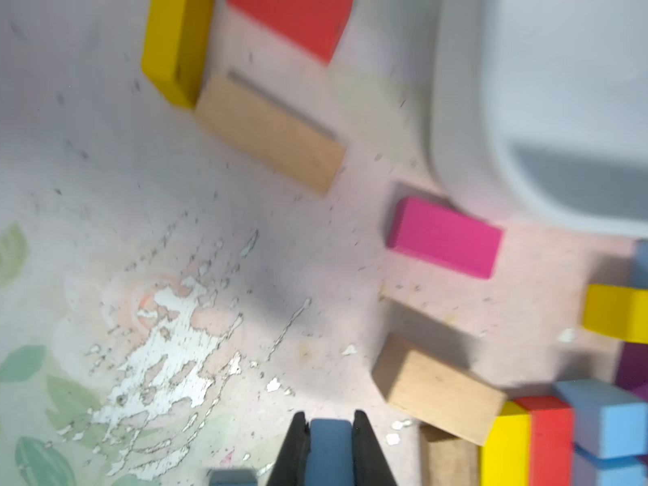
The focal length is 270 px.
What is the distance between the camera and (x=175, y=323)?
0.476 feet

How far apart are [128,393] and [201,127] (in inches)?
5.39

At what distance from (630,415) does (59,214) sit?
32.2 cm

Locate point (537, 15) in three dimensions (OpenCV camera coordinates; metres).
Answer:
(0.123, -0.122, 0.162)

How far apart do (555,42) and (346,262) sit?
0.17 m

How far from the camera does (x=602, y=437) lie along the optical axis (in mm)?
141

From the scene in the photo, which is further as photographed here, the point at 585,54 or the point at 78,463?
the point at 585,54

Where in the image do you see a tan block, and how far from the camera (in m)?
(438, 395), 0.135 m

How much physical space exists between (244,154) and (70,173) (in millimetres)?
85

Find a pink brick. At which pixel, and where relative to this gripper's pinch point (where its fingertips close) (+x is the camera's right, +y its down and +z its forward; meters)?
(444, 237), offset (0.063, -0.058, 0.055)

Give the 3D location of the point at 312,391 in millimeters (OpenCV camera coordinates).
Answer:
(-6, 80, 153)

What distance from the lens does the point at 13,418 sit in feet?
0.45

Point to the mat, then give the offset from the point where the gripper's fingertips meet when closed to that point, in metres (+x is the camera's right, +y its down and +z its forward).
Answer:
(75, 168), offset (-0.126, -0.091, 0.049)

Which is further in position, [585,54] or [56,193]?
[585,54]

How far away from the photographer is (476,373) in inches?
6.42

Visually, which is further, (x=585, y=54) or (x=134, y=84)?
(x=585, y=54)

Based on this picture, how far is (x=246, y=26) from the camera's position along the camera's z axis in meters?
0.15

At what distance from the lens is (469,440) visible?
14.8 cm

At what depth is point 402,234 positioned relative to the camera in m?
0.14

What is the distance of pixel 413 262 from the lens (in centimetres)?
15.9
